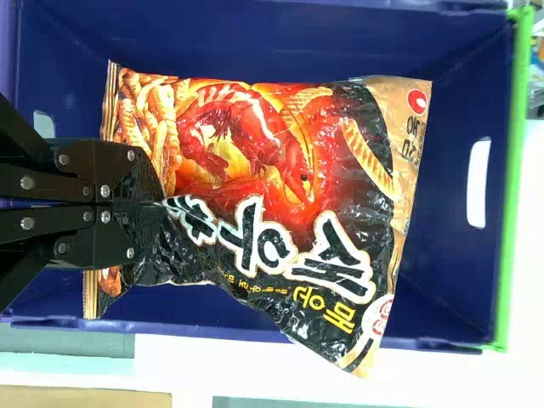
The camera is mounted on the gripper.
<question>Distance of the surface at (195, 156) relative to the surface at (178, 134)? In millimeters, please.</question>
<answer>approx 15 millimeters</answer>
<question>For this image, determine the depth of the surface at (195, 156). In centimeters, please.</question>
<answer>The depth is 17.3 centimeters.</answer>
